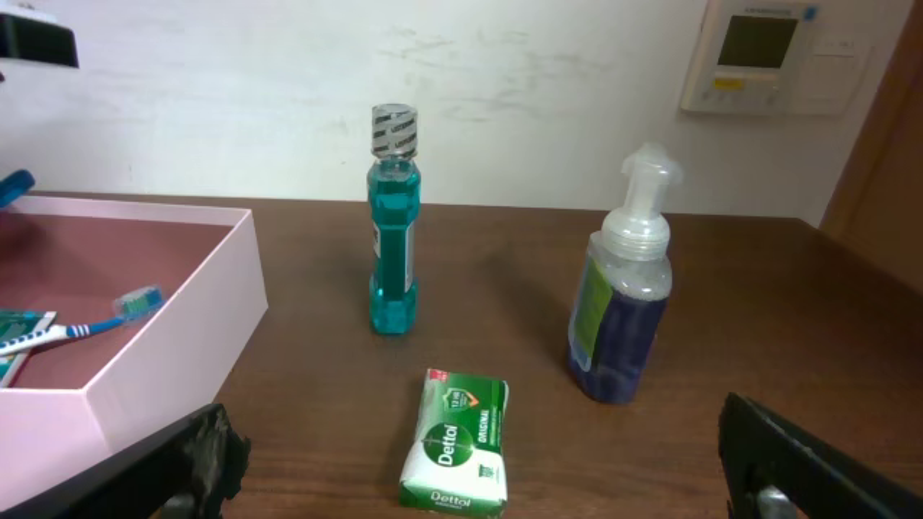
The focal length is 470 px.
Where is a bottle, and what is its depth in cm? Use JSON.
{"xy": [626, 283], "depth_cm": 29.4}
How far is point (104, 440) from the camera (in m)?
0.207
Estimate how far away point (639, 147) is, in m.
0.608
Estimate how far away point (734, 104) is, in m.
0.575
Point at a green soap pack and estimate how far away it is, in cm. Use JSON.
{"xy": [453, 476], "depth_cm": 24.3}
